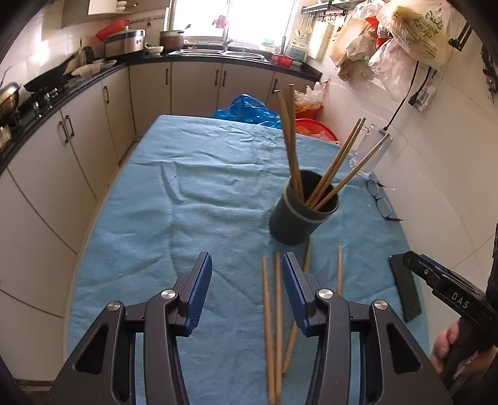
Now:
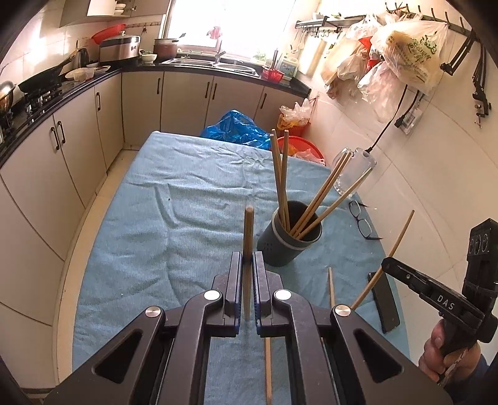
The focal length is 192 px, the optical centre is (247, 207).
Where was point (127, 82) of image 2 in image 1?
[135, 74]
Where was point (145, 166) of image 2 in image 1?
[151, 146]
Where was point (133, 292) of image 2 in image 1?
[132, 272]
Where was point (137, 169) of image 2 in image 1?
[143, 149]
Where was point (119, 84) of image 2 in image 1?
[127, 77]
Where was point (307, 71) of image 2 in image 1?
[317, 55]
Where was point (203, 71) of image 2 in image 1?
[211, 59]
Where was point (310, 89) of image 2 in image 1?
[321, 73]
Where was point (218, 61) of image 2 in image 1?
[226, 49]
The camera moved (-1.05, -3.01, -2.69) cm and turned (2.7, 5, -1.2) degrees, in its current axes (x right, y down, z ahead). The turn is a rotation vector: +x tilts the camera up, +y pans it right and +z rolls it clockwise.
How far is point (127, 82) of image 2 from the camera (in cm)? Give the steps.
Same point in image 1: (135, 74)
Lens distortion: too large to triangulate
Depth ~ 97.3 cm
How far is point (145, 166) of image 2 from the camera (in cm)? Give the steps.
Same point in image 1: (151, 146)
Lens distortion: too large to triangulate
Depth ~ 40.2 cm
